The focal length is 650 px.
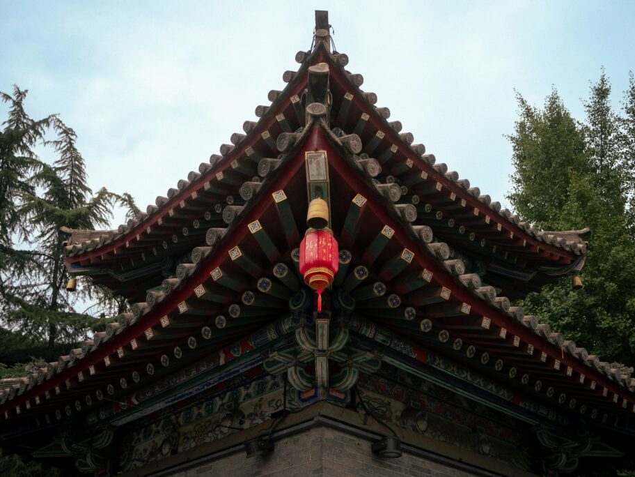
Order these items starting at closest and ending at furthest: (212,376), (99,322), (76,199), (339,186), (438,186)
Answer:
(339,186), (212,376), (438,186), (99,322), (76,199)

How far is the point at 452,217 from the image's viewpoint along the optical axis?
8.00 m

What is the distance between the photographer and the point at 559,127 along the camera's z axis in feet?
76.8

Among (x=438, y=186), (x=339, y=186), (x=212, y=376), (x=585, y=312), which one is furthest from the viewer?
(x=585, y=312)

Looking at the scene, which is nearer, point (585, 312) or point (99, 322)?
point (585, 312)

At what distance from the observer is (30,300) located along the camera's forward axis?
21304mm

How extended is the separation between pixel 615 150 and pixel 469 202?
57.2 ft

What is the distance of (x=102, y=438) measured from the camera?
7.21 meters

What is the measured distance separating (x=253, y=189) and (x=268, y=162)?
235 mm

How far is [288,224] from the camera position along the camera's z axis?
483cm

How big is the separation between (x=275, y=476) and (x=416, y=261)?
208 centimetres

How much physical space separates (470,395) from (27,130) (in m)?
20.3

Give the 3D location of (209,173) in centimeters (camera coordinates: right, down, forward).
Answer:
(-124, -75, 758)

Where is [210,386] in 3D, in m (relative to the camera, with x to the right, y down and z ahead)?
(-1.04, 1.44, 6.39)

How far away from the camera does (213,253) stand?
4944 millimetres

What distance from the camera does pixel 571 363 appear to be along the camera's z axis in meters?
5.97

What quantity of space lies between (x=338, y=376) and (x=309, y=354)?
1.01 ft

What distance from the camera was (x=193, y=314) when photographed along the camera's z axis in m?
5.36

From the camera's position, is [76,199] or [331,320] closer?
[331,320]

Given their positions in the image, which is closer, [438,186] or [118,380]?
[118,380]

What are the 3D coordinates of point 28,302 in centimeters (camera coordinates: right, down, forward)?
(-923, 204, 2101)

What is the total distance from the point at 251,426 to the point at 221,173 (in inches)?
115

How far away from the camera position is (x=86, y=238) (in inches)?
366
